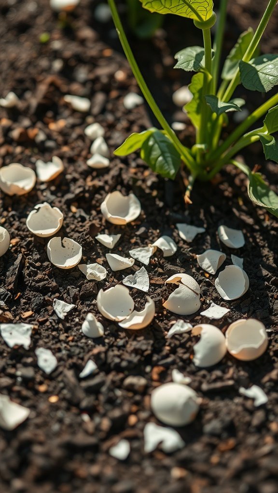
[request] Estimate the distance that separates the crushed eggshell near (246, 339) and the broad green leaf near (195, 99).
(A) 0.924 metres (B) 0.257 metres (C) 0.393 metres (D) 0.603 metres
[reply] B
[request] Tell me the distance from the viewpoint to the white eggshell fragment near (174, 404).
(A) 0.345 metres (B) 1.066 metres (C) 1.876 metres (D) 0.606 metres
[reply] D
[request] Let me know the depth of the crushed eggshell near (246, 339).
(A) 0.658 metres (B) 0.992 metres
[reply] A
